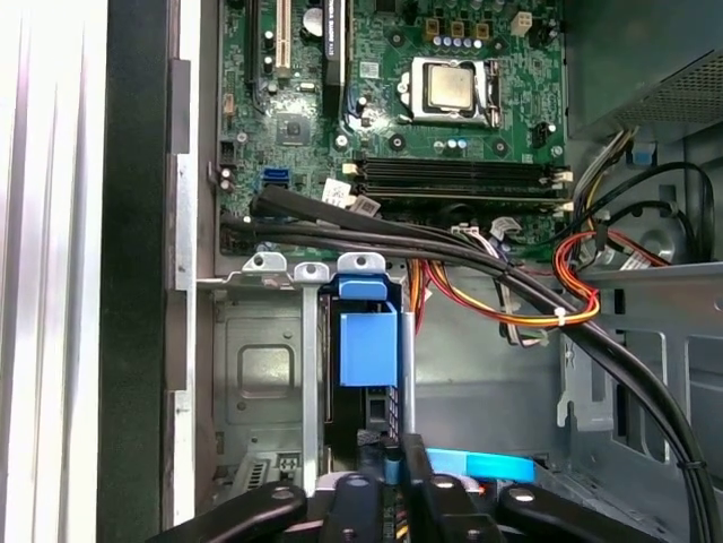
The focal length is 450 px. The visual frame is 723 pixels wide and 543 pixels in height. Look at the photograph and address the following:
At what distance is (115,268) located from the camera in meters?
0.135

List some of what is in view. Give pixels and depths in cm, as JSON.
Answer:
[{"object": "metal drive cage", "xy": [266, 373], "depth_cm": 30.6}, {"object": "disk", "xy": [368, 345], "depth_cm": 16.1}, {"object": "motherboard", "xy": [394, 135], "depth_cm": 31.1}]

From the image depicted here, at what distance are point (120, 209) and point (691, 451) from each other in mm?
251

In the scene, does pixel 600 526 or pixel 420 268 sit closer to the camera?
pixel 600 526

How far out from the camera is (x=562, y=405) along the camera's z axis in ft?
0.892

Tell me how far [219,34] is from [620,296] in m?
0.312

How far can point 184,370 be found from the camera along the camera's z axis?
14.3 cm

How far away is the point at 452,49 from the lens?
31.7 centimetres

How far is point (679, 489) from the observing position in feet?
0.746

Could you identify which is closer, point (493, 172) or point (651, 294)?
point (651, 294)

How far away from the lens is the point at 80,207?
11.87 inches

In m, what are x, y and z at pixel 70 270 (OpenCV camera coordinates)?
(-0.197, -0.004, 0.298)

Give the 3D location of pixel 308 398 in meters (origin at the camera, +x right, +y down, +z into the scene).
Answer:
(-0.019, 0.043, 0.159)

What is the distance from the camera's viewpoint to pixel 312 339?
161 millimetres

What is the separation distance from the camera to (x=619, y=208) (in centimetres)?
34.0

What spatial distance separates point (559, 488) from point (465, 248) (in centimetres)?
16.5

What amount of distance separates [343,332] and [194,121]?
0.087m

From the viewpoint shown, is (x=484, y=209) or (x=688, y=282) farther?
(x=484, y=209)
